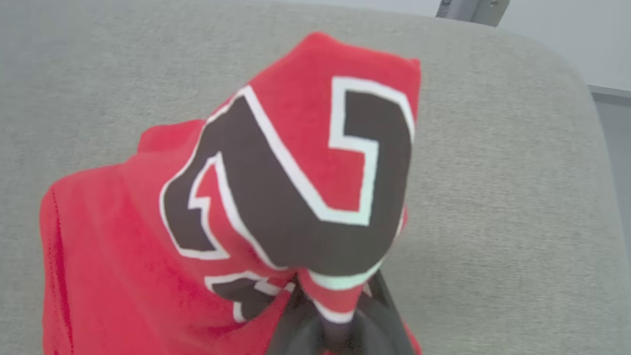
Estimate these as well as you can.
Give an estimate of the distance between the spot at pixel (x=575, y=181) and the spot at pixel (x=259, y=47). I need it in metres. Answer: 0.275 m or so.
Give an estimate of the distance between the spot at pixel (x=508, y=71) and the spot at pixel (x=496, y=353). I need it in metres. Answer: 0.226 m or so.
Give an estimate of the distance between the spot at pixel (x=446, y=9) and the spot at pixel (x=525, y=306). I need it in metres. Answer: 0.411 m or so.
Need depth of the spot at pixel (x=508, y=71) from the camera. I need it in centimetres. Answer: Estimated at 29.0 cm.
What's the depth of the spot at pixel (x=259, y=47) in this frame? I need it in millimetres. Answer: 295 mm.
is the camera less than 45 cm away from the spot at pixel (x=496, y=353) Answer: Yes
